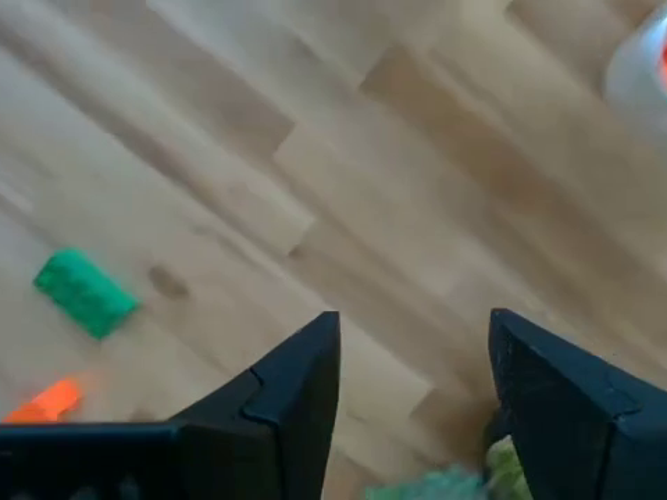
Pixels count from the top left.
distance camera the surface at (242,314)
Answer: 34.2 cm
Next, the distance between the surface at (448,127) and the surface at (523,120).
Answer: 4.9 cm
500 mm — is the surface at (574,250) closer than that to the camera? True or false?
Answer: true
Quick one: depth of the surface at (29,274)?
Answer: 36.2 cm
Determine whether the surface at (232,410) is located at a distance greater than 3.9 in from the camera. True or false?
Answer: false
